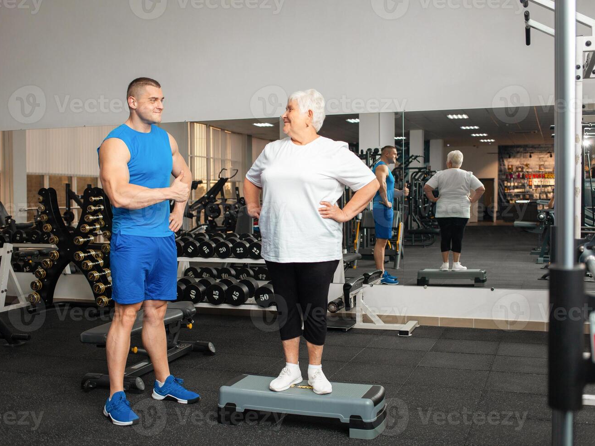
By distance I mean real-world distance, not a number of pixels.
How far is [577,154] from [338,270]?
222 centimetres

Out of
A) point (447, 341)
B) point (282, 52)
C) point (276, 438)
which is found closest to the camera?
point (276, 438)

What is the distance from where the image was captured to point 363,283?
417cm

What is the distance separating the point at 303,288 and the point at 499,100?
8.18 feet

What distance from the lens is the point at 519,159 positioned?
416 centimetres

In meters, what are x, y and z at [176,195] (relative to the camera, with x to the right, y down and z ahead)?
(-0.48, -0.11, 2.29)

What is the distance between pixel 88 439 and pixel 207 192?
3464 mm

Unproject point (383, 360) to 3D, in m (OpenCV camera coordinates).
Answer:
(0.48, 0.77, 3.25)

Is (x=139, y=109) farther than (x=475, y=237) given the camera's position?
No

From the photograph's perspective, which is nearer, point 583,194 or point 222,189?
point 583,194

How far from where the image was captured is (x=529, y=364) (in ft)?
10.2

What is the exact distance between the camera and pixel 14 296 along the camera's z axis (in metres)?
5.42

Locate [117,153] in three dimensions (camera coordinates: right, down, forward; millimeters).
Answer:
(-690, -268, 2230)

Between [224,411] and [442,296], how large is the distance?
7.36 feet

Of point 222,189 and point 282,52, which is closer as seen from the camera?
point 282,52

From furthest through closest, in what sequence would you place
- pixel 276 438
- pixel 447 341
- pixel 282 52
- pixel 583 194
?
pixel 282 52
pixel 447 341
pixel 583 194
pixel 276 438

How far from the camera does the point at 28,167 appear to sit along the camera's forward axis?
213 inches

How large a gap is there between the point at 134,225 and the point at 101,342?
75 centimetres

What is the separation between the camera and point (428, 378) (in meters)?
2.88

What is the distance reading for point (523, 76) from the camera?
396 centimetres

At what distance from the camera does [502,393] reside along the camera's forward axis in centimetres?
264

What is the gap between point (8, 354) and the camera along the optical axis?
3.46 m

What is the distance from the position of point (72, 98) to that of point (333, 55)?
2349 millimetres
